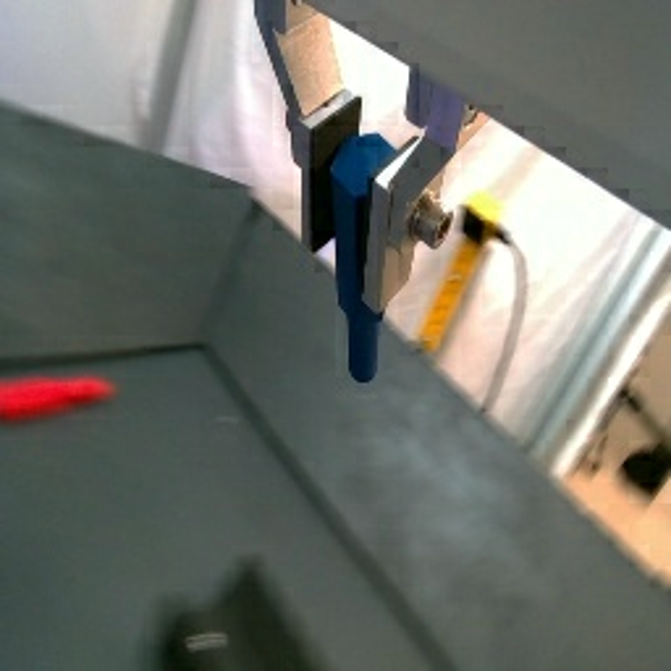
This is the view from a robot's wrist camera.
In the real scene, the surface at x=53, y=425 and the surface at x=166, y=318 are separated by 19.5 centimeters, point to point.
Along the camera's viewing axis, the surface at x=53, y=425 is 39.2 centimeters out.
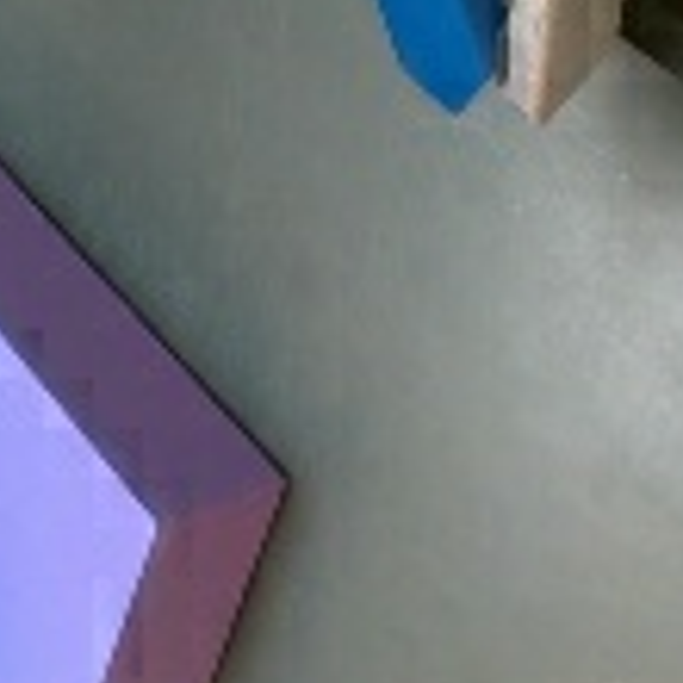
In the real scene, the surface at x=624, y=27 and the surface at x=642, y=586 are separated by 9.9 centimeters, point to point.
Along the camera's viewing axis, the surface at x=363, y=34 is 25.3 centimeters out.
